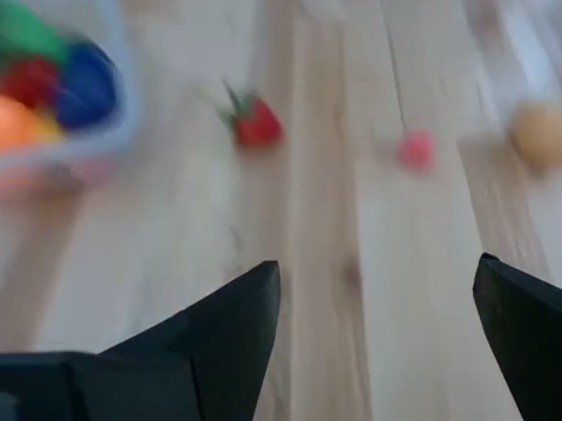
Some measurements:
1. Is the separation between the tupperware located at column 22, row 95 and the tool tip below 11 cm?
nope
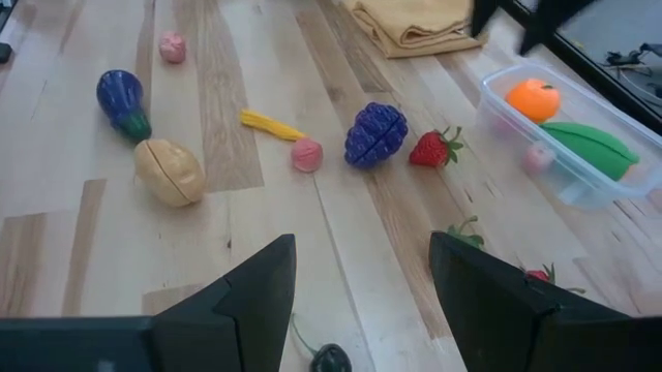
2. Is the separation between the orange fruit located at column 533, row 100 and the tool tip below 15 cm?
nope
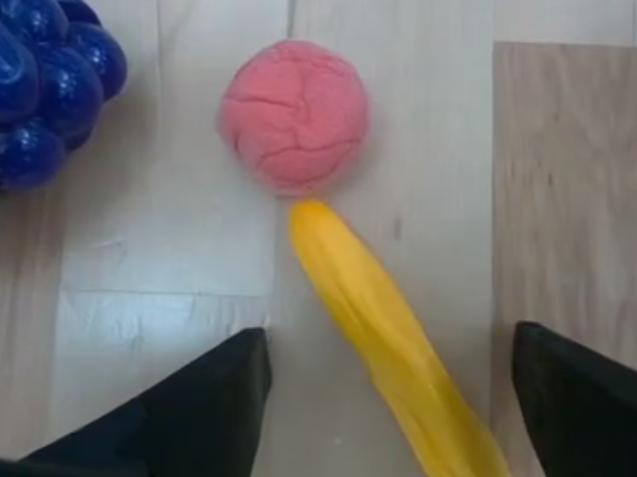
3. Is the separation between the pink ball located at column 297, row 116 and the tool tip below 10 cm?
yep
